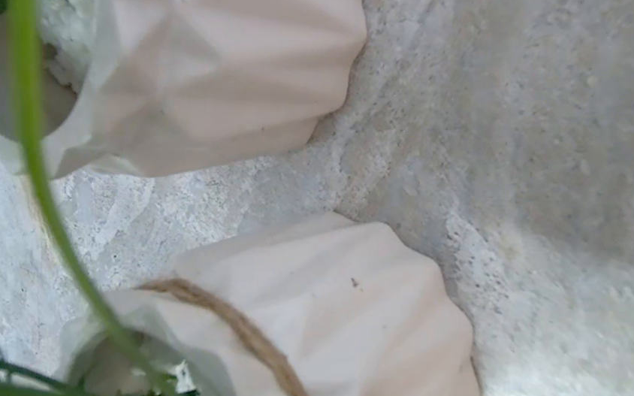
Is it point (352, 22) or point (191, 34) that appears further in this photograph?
point (352, 22)

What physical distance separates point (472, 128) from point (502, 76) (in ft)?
0.042

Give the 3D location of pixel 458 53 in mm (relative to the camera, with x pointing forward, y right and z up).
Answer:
(118, 34, 32)

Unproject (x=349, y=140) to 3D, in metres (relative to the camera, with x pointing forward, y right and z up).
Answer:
(0.139, 0.009, 0.015)

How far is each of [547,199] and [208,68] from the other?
0.078 meters

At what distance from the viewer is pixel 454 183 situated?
0.122 m

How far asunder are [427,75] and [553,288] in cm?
5.6

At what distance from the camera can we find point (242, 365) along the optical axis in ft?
0.301

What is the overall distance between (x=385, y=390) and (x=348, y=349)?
0.037 feet

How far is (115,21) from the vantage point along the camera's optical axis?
92 millimetres

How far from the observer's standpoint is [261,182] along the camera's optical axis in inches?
6.39

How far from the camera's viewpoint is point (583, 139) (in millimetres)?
104

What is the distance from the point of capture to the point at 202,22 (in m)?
0.102

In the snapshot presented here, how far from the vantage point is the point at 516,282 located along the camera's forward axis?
116mm

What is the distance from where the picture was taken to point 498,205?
0.117 meters

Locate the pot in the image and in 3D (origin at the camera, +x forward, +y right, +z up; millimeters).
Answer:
[360, 344], at (106, 9, -29)
